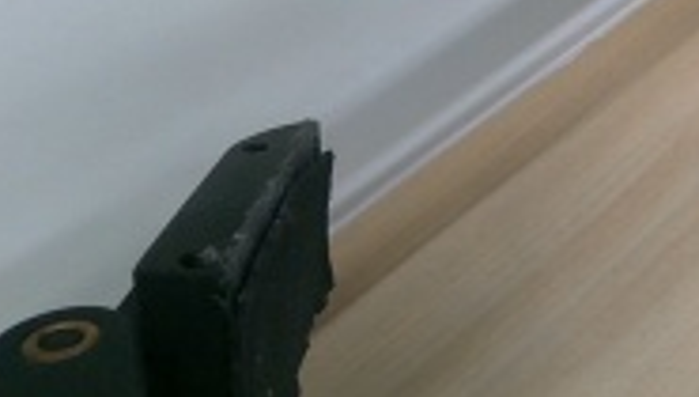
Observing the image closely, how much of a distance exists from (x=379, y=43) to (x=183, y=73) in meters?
0.04

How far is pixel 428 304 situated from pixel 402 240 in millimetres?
14

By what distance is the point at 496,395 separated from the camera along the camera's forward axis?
0.514ft

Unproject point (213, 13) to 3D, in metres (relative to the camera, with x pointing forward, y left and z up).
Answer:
(0.176, 0.028, 0.039)

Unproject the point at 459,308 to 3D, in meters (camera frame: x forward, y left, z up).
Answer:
(0.161, -0.022, -0.021)

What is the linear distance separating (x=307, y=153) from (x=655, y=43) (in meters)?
0.12

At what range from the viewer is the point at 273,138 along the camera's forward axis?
0.316 ft

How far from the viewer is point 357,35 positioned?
17.6 cm

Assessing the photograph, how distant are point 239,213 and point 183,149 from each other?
0.296ft

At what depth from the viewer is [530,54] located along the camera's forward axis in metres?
0.17

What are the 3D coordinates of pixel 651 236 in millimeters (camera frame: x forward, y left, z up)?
(166, -63, -8)

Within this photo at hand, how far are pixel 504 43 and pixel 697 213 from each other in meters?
0.06

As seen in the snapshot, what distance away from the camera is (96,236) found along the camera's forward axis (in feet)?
0.53

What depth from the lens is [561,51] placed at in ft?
0.56

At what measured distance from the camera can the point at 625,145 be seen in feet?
0.56

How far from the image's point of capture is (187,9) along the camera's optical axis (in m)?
0.18

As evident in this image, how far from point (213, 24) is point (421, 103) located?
1.83 inches

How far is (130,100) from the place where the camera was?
170mm
